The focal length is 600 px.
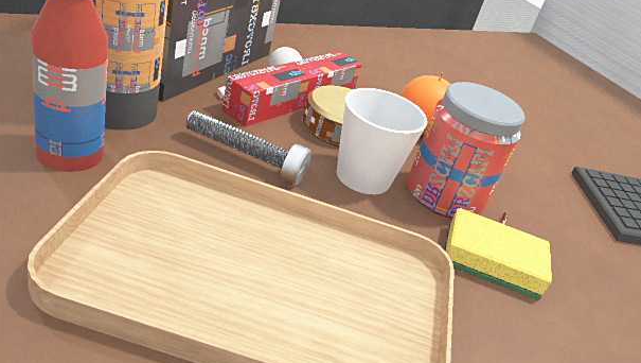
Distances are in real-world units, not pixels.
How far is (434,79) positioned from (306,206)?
0.267 meters

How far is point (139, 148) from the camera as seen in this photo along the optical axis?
0.568 meters

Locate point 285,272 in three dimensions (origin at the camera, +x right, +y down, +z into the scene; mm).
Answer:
(-27, 72, 475)

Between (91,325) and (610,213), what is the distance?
0.546 meters

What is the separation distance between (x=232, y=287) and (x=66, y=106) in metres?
0.193

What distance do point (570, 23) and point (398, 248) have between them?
84.4 centimetres

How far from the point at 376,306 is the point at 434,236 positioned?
127 millimetres

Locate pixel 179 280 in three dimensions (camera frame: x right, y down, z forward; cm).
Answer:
(-10.2, 7.2, 44.2)

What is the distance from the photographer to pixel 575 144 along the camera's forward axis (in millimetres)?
821

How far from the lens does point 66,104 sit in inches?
18.91

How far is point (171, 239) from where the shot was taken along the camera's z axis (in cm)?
47.5

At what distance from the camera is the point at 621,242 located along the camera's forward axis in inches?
25.18

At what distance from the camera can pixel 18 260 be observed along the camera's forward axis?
428 mm

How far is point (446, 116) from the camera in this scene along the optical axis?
1.824ft

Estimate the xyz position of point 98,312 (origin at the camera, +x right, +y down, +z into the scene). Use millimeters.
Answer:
(-140, 82, 386)

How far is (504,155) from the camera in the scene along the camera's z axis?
556 mm

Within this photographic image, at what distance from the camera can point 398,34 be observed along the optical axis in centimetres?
100.6
